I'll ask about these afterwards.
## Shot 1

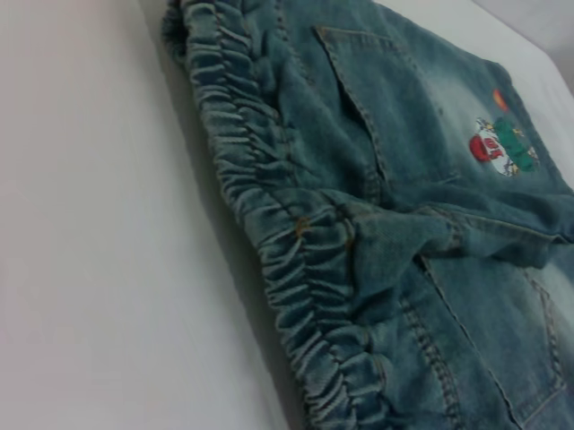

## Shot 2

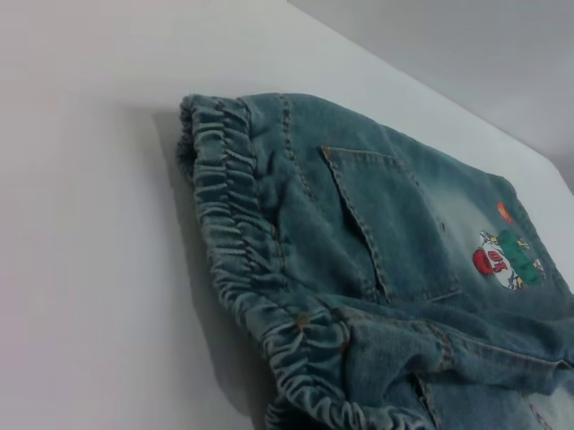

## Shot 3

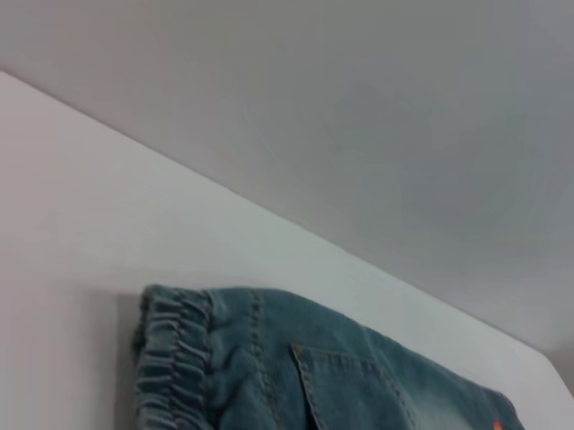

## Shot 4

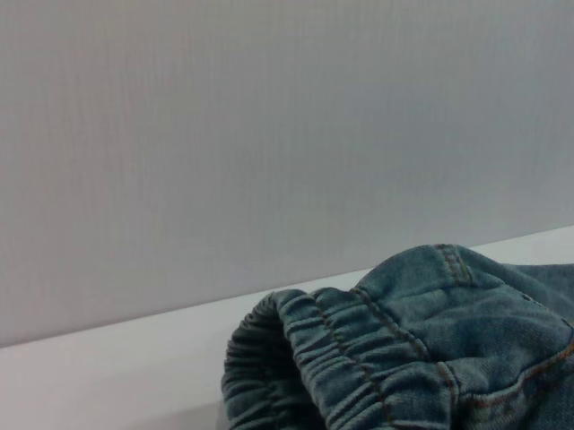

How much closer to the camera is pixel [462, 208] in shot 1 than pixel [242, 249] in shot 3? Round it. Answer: 10 centimetres
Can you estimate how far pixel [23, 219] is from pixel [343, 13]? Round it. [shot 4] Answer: 22 centimetres
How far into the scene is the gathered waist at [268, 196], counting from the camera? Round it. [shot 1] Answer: 27 centimetres
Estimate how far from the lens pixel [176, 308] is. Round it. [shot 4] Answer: 39 centimetres
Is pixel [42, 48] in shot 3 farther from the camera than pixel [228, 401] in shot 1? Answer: yes
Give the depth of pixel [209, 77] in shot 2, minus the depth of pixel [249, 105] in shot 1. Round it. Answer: 9 centimetres
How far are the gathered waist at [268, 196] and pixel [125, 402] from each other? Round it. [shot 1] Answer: 11 centimetres
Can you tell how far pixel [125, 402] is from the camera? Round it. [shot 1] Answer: 21 centimetres
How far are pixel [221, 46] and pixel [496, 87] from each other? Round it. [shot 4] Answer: 20 centimetres
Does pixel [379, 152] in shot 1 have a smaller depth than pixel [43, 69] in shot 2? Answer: no
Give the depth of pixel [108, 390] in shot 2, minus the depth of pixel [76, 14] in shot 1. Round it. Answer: -4 centimetres
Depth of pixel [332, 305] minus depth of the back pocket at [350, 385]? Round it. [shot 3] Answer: 8 centimetres
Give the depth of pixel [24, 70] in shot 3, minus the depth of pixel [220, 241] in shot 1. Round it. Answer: 12 centimetres
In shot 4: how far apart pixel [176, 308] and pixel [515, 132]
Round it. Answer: 28 centimetres
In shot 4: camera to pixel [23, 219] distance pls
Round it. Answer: 31 centimetres
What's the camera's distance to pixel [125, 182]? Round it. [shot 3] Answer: 39 centimetres
